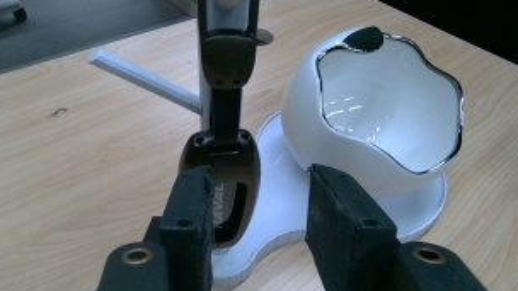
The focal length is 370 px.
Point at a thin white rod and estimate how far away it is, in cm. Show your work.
Location: (143, 77)
Endpoints: (90, 53), (200, 105)
Apparent size = sqrt((200 - 90)^2 + (105 - 53)^2) = 122 px
Real size ≈ 5.1 cm
Distance from the camera = focal length * real size / apparent size = 370 * 5.1 / 122 = 15.5 cm
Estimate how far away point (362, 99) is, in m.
0.326
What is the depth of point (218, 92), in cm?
15.4
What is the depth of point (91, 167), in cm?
32.6
